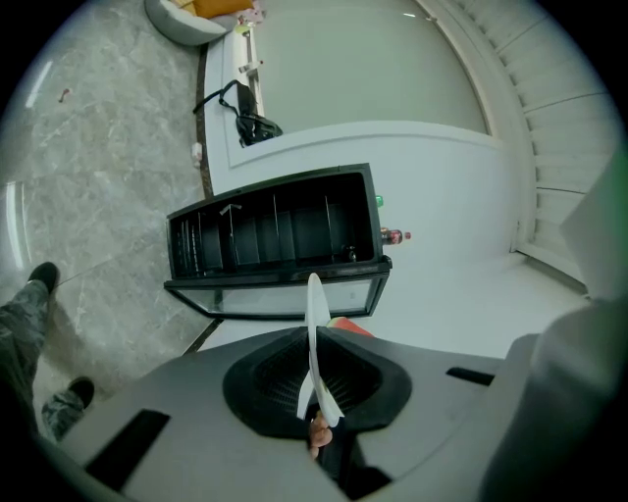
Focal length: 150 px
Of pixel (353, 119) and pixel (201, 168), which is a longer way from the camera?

pixel (201, 168)

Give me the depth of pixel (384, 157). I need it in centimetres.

72.5

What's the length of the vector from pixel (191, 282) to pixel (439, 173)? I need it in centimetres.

146.3

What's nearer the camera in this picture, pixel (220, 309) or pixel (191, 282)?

pixel (191, 282)

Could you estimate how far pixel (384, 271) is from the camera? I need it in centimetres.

43.3

